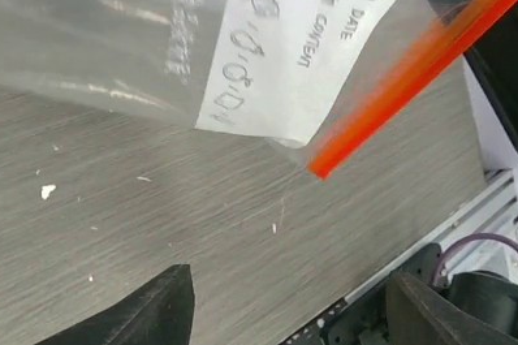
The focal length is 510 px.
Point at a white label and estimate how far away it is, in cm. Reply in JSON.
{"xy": [296, 37], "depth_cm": 17.2}
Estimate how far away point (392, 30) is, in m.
0.18
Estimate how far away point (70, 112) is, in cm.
32.4
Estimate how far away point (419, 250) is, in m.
0.58
